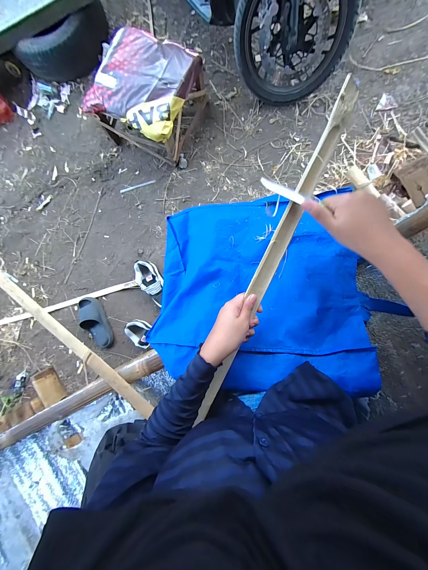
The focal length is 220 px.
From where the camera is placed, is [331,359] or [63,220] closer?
[331,359]

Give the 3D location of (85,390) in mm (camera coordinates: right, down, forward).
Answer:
(-364, 299, 613)

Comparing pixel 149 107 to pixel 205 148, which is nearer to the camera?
pixel 149 107

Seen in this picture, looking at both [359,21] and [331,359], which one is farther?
[359,21]

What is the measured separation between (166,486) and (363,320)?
391 millimetres

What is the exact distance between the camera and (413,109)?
1047mm

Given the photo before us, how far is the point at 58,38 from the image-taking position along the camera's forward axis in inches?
46.23

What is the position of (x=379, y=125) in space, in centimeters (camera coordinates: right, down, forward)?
(82.2, -79.1, 107.6)

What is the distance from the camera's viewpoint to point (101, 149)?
4.244 ft

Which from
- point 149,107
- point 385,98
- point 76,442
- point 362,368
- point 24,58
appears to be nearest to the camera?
point 362,368

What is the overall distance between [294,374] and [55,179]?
5.468ft

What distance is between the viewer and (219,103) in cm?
120.0

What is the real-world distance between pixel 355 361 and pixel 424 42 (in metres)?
1.645

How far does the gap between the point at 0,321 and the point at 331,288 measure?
1722 mm

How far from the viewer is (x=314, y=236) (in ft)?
1.430

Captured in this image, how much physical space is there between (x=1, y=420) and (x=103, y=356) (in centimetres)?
48.8

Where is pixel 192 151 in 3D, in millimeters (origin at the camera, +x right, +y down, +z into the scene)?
(-120, -748, 1214)

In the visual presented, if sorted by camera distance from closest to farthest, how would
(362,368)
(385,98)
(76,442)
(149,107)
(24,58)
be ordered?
(362,368) < (76,442) < (149,107) < (385,98) < (24,58)

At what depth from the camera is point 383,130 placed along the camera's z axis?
107.2 centimetres

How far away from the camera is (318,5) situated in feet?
2.805

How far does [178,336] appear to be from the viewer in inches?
18.07

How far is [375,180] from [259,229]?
97.0cm

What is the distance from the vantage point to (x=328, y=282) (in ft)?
1.333
